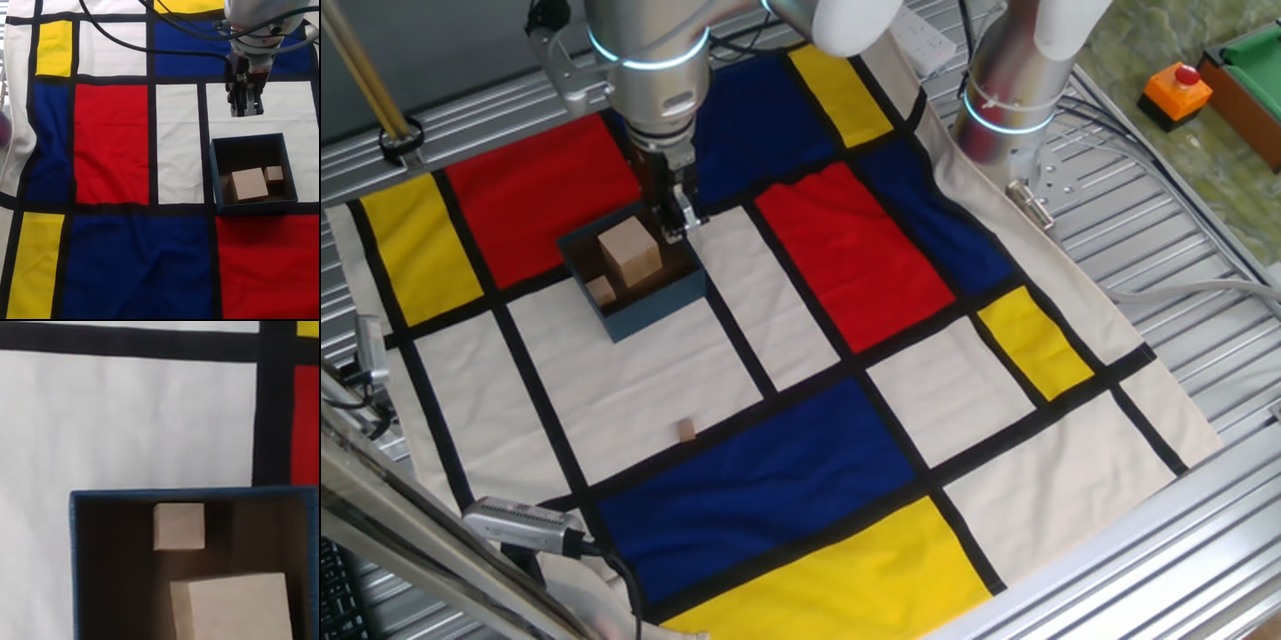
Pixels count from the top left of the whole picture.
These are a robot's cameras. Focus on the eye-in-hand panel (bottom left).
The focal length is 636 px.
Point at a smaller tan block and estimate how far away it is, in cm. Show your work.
Position in the image: (180, 524)
Endpoints: (154, 527), (203, 527)
Apparent size = 203 - 154 = 49 px
Physical size ≈ 3.2 cm
Distance from the camera = focal length × physical size / apparent size = 636 × 3.2 / 49 = 41.5 cm
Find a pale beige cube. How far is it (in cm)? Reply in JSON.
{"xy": [233, 628], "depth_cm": 37.6}
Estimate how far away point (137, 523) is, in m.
0.434
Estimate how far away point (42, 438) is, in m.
0.439
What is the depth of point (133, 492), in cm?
37.1
